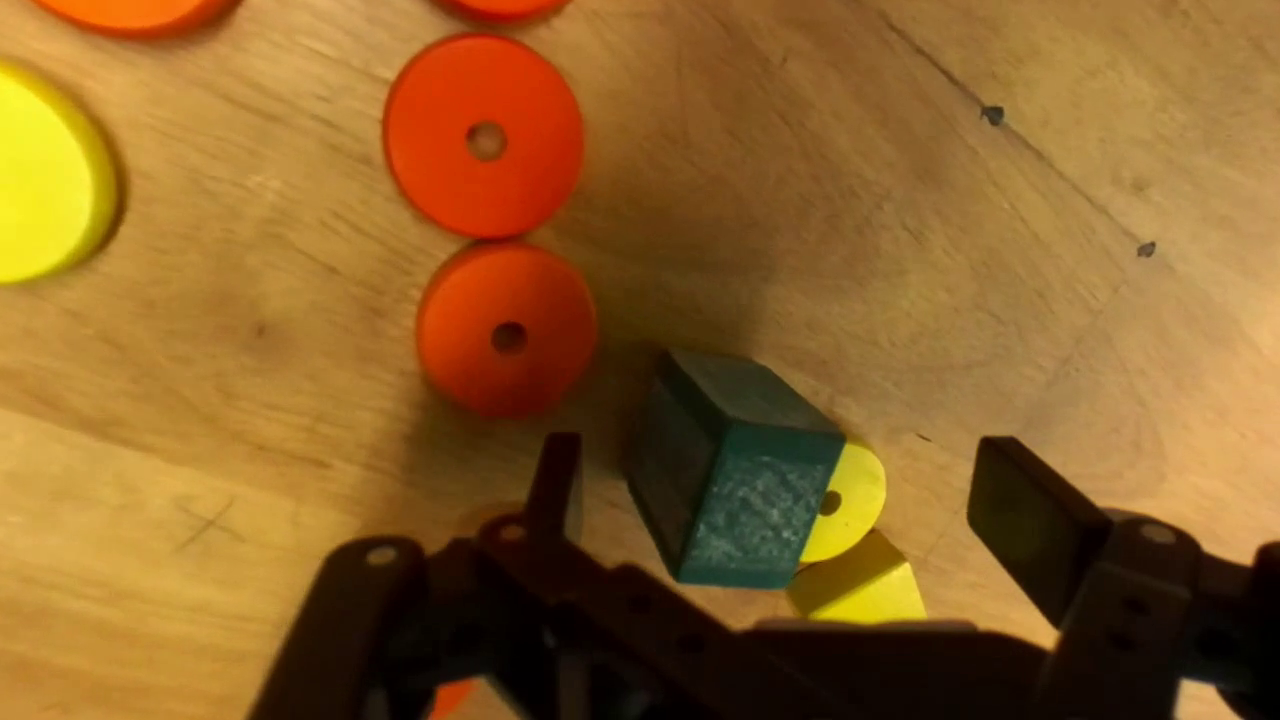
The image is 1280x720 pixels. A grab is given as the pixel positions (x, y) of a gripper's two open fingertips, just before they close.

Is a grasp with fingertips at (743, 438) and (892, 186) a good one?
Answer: No

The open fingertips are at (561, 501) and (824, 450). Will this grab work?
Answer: Yes

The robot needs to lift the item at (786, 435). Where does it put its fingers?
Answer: [[545, 455], [857, 372]]

